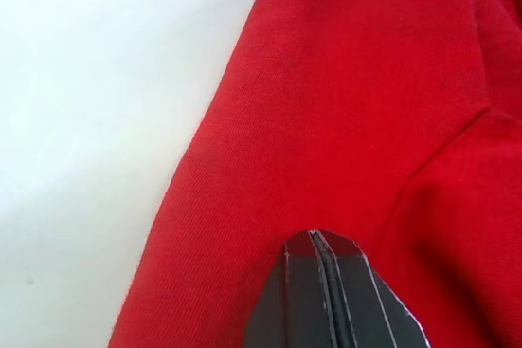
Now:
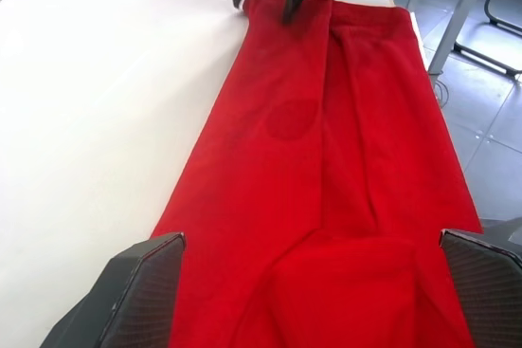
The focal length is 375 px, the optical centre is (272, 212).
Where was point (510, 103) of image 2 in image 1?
out of view
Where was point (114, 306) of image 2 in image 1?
on the gripper
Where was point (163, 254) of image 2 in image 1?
on the gripper
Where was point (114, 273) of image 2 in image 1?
on the gripper
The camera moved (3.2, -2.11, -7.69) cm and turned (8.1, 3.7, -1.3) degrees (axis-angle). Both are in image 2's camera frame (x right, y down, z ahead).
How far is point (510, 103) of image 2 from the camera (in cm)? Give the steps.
Same point in image 1: out of view, so can't triangulate
Depth ≈ 132.8 cm
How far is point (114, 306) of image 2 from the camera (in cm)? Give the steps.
Same point in image 1: it moves with the camera, so can't triangulate
Depth ≈ 6.2 cm
